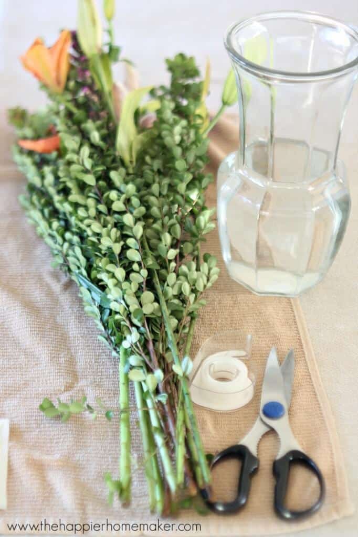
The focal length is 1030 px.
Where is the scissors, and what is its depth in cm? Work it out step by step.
Position in the image: (287, 443)
Edge pixels: (274, 348), (276, 513)
Span in pixels = √((276 − 274)² + (513 − 348)²) = 165 px
Real span ≈ 17.1 cm
Distance = focal length × real span / span in pixels = 1030 × 17.1 / 165 = 106.7 cm
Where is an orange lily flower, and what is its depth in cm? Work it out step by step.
Position in the image: (49, 62)
Edge pixels: (47, 86), (63, 30)
Span in pixels = √((63 − 47)² + (86 − 30)²) = 58 px
Real span ≈ 8.1 cm
Distance = focal length × real span / span in pixels = 1030 × 8.1 / 58 = 143.8 cm
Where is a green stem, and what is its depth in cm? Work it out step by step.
Position in the image: (183, 380)
Edge pixels: (145, 239), (207, 484)
Span in pixels = √((207 − 145)² + (484 − 239)²) = 253 px
Real span ≈ 26.4 cm
Distance = focal length × real span / span in pixels = 1030 × 26.4 / 253 = 107.5 cm
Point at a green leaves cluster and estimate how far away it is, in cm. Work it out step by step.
Position in the image: (133, 254)
Edge pixels: (71, 70), (161, 508)
Span in pixels = √((161 − 71)² + (508 − 70)²) = 447 px
Real span ≈ 53.8 cm
Distance = focal length × real span / span in pixels = 1030 × 53.8 / 447 = 124.0 cm
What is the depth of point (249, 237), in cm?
126.5
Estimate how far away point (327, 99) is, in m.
1.131
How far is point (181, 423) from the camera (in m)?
1.055
